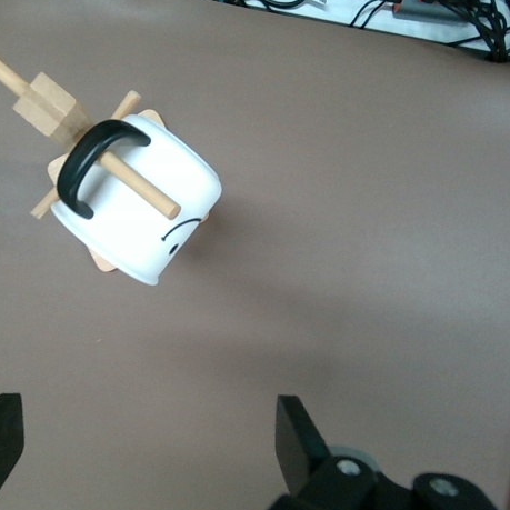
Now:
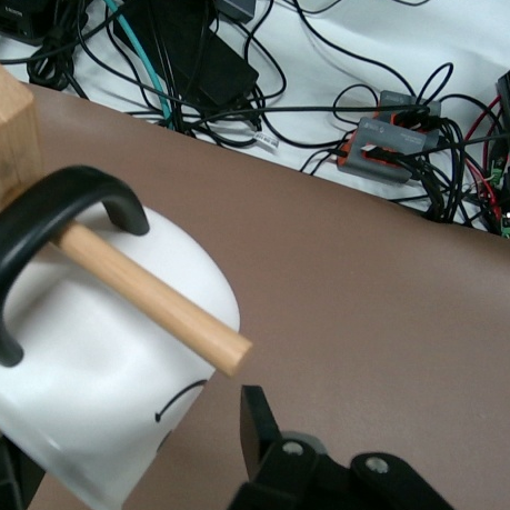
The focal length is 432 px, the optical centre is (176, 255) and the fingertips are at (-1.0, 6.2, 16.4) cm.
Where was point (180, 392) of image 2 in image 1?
[176, 225]
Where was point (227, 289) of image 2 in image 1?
[208, 170]
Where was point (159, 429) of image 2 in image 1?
[166, 244]
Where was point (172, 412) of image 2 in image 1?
[175, 236]
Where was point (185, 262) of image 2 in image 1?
[173, 160]
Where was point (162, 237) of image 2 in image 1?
[159, 144]
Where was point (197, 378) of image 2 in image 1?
[188, 217]
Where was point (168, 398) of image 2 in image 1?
[168, 229]
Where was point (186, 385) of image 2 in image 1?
[180, 221]
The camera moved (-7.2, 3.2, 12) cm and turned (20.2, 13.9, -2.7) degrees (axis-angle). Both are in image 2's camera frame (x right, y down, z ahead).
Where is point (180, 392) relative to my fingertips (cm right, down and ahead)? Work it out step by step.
Match in image 1: (176, 225)
Lens distortion: small
Corrected for the turn = (176, 225) rotated by (-20.2, -13.9, 2.7) degrees = (64, 380)
Disparity in x = 64 - 180 = -116 px
Pixels from centre = 64 - 176 = -112 px
Depth = (focal length · move right - pixels from centre · move ahead) / disparity = (432 · (-7.2) - (-112) · 12) / (-116) = (-3110.4 - (-1344)) / (-116) = -1766.4 / (-116) = 15.2 cm
Right of the camera = (x - centre x) · depth / focal length = (180 - 176) · 15.2 / 432 = 0.1 cm
Down from the camera = (y - centre y) · depth / focal length = (392 - 255) · 15.2 / 432 = 4.8 cm
Offset = (right, down, depth) - fingertips = (0.1, 4.8, 15.2) - (-1.0, 6.2, 16.4) = (1.1, -1.4, -1.2) cm
Between the fingers? maybe
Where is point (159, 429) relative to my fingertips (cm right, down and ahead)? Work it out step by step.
Match in image 1: (166, 244)
Lens distortion: small
Corrected for the turn = (166, 244) rotated by (-20.2, -13.9, 2.7) degrees = (50, 402)
Disparity in x = 50 - 159 = -109 px
Pixels from centre = 50 - 176 = -126 px
Depth = (focal length · move right - pixels from centre · move ahead) / disparity = (432 · (-7.2) - (-126) · 12) / (-109) = (-3110.4 - (-1512)) / (-109) = -1598.4 / (-109) = 14.7 cm
Right of the camera = (x - centre x) · depth / focal length = (159 - 176) · 14.7 / 432 = -0.6 cm
Down from the camera = (y - centre y) · depth / focal length = (429 - 255) · 14.7 / 432 = 5.9 cm
Offset = (right, down, depth) - fingertips = (-0.6, 5.9, 14.7) - (-1.0, 6.2, 16.4) = (0.4, -0.3, -1.7) cm
Between the fingers? yes
